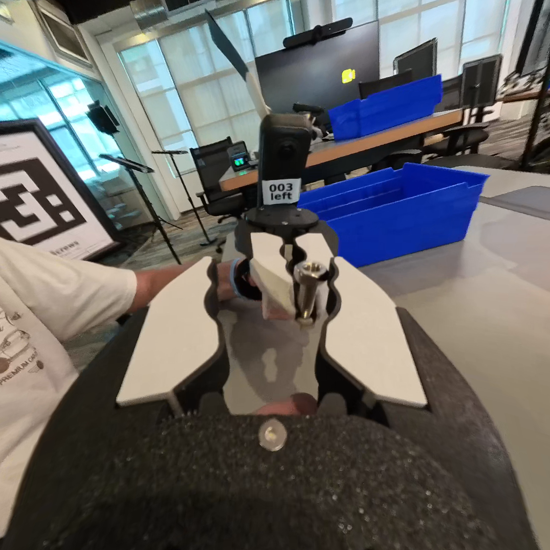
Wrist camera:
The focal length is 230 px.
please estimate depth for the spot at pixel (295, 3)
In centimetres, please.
363.0 cm.
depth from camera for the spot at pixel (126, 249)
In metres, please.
3.589 m.
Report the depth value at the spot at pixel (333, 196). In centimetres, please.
52.4 cm.
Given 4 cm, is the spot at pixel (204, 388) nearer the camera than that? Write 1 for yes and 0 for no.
0
